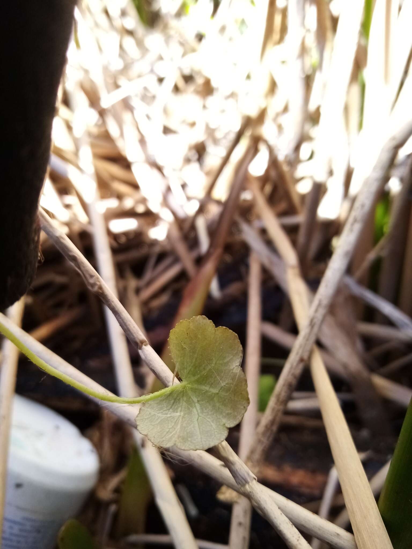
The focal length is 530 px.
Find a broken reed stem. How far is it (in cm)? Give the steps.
Location: (106, 297)
Endpoints: (38, 211), (170, 384)
Size in the image = sqrt((170 - 38)**2 + (384 - 211)**2) = 218 px
True size ~ 4.7 cm
Distance = focal length * true size / size in the image = 530 * 4.7 / 218 = 11.4 cm
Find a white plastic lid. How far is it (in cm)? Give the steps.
Location: (50, 448)
Endpoints: (13, 413), (92, 487)
Size in the image = sqrt((92 - 13)**2 + (487 - 413)**2) = 108 px
True size ~ 3.8 cm
Distance = focal length * true size / size in the image = 530 * 3.8 / 108 = 18.6 cm
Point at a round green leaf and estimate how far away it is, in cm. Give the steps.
Location: (199, 389)
Endpoints: (178, 447), (220, 327)
Size in the image = sqrt((220 - 178)**2 + (447 - 327)**2) = 127 px
True size ~ 2.4 cm
Distance = focal length * true size / size in the image = 530 * 2.4 / 127 = 10.0 cm
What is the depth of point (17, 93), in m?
0.105
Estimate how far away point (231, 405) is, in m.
0.098
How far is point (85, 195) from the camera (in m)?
0.249
